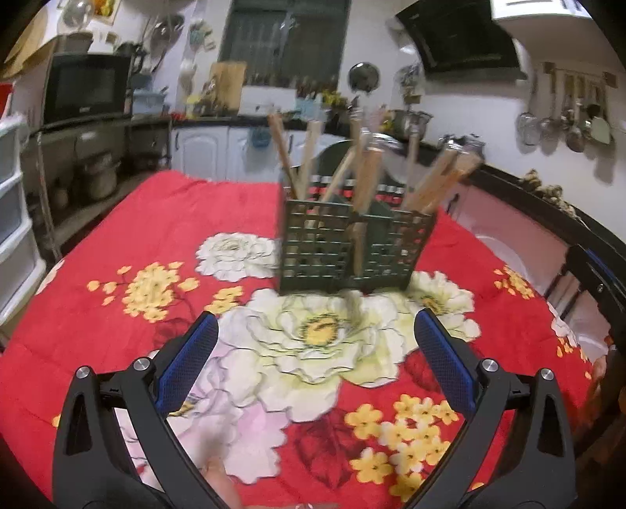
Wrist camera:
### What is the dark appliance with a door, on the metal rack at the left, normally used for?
Heating or cooking food

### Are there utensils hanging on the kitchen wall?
Yes, several utensils hang from a rail on the wall.

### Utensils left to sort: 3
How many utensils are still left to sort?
3 utensils

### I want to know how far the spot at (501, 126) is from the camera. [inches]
Maybe 32.8 in.

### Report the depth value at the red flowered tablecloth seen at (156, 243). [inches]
Somewhere near 11.5 in.

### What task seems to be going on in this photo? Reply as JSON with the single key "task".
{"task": "handling or sorting utensils in a basket on a table"}

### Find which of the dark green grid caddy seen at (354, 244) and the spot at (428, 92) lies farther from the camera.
The spot at (428, 92) sits farther back.

